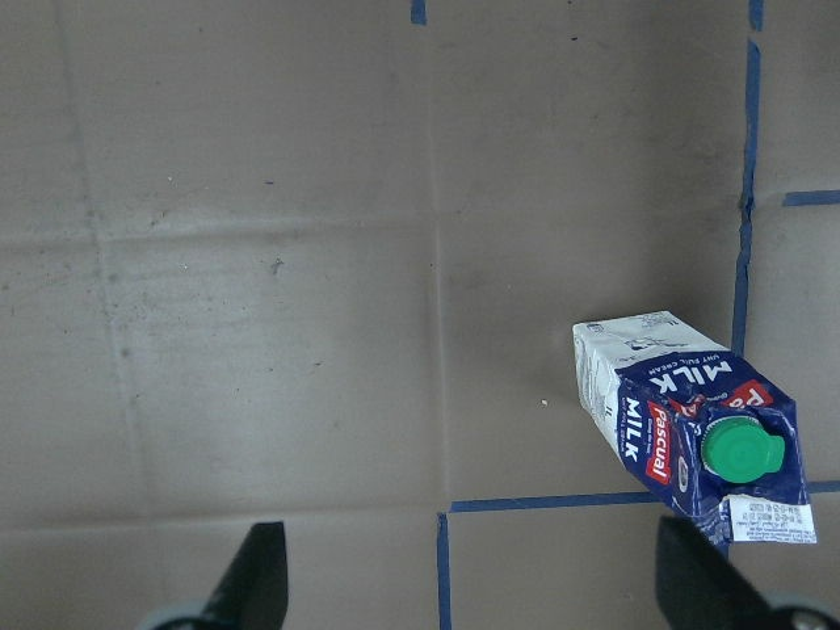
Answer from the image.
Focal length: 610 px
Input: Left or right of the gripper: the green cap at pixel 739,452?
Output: Right, that's it.
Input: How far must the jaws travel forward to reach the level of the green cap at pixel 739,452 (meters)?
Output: Estimated 0.130 meters.
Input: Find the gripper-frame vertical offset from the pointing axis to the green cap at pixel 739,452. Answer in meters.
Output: It's 0.020 meters down in the gripper's frame.
